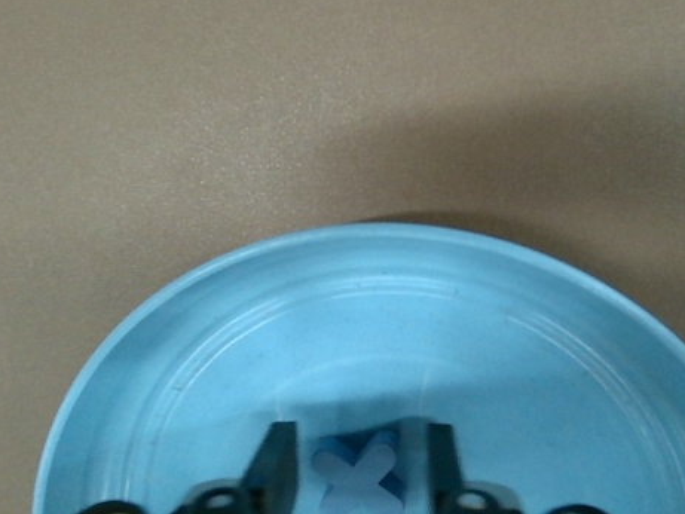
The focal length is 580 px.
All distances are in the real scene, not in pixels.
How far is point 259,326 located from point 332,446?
0.040 m

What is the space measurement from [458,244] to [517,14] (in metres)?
0.064

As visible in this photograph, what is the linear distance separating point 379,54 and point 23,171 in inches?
4.38

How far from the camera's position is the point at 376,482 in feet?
0.519

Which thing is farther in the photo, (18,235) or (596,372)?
(18,235)

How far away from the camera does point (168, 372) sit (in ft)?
0.554

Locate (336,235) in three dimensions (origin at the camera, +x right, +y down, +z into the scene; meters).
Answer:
(-0.001, -0.005, 0.133)

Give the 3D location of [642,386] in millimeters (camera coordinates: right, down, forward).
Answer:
(77, 33, 141)

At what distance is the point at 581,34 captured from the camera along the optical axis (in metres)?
0.142

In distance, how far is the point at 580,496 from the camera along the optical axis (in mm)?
157

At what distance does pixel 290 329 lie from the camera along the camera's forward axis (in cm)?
16.4

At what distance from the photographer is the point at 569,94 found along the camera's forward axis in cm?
14.5

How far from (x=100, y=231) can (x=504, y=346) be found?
122 mm

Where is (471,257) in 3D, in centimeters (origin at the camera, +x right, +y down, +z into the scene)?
(3.1, 0.0, 13.5)

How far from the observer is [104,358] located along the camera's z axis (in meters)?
0.153

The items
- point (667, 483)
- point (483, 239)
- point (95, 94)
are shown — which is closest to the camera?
point (483, 239)

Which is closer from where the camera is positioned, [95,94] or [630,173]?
[630,173]

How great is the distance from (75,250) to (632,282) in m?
0.161

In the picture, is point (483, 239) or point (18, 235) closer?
point (483, 239)

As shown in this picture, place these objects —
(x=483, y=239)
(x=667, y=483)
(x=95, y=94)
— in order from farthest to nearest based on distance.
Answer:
1. (x=95, y=94)
2. (x=667, y=483)
3. (x=483, y=239)

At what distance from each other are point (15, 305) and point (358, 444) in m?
0.115

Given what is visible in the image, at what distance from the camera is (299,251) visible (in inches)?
5.59

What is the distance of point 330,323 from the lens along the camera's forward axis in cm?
16.2
